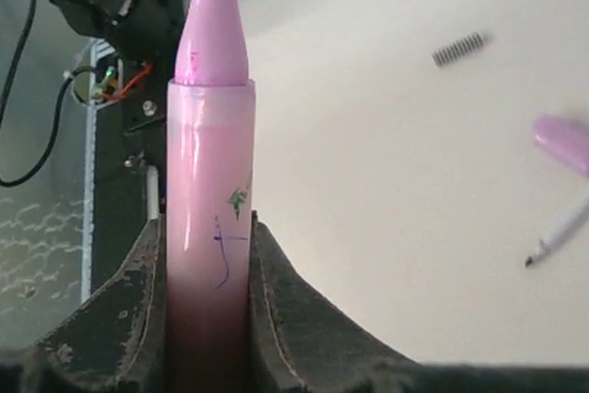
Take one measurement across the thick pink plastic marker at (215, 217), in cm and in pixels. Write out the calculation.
Physical size ≈ 1.4 cm
Edges: (167, 216), (250, 219)
Size in pixels = √((250 - 167)² + (219 - 216)²) = 83 px
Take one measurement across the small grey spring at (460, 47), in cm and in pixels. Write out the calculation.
Physical size ≈ 3.9 cm
Edges: (434, 61), (485, 36)
Size in pixels = √((485 - 434)² + (61 - 36)²) = 57 px
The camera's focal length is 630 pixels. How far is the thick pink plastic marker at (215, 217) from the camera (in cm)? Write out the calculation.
Distance = focal length · physical size / size in pixels = 630 · 1.4 / 83 = 10.6 cm
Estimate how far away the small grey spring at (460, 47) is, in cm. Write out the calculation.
Distance = focal length · physical size / size in pixels = 630 · 3.9 / 57 = 43.1 cm
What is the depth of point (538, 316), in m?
0.363
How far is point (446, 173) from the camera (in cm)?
43.0
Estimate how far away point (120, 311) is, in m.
0.090
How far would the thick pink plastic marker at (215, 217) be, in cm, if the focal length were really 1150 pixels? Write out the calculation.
Distance = focal length · physical size / size in pixels = 1150 · 1.4 / 83 = 19.4 cm
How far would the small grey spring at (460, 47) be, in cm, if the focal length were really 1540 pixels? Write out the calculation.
Distance = focal length · physical size / size in pixels = 1540 · 3.9 / 57 = 105.4 cm
